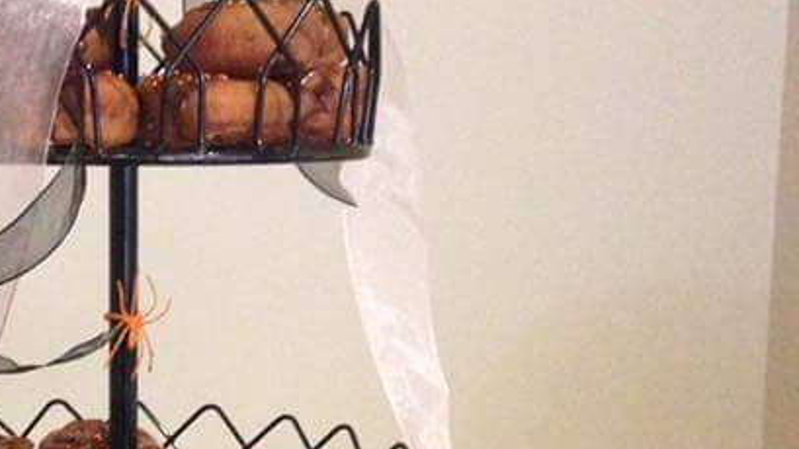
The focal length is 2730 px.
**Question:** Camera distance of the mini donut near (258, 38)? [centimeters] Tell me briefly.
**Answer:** From the lens, the mini donut near (258, 38) is about 107.7 centimeters away.

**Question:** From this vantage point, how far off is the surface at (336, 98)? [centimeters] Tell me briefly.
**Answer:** The camera is separated from the surface at (336, 98) by 109.0 centimeters.

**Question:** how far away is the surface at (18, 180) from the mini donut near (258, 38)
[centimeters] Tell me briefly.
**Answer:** The distance from the mini donut near (258, 38) to the surface at (18, 180) is 11.1 centimeters.

